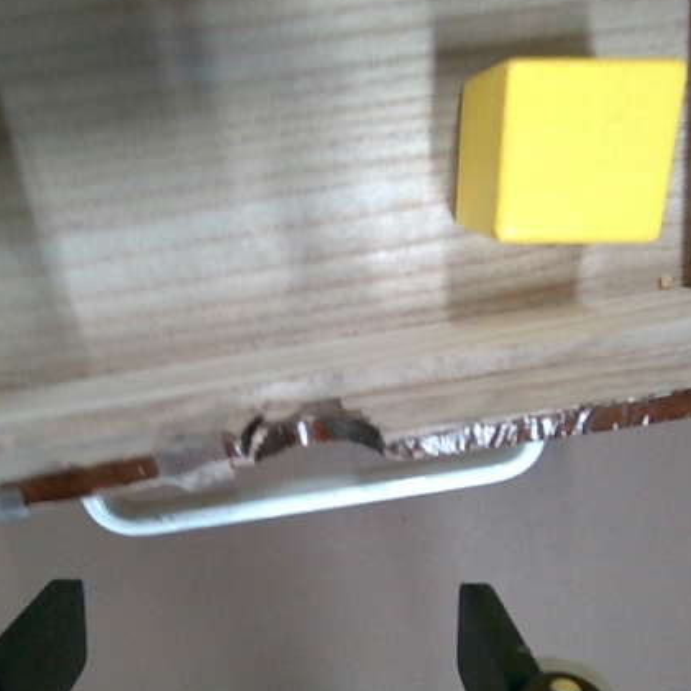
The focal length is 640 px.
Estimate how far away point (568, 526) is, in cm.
39.8
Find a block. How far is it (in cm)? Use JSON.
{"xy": [567, 138], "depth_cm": 17.6}
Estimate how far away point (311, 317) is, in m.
0.236
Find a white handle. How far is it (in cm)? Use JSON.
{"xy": [127, 516], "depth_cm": 21.9}
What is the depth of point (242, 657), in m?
0.414
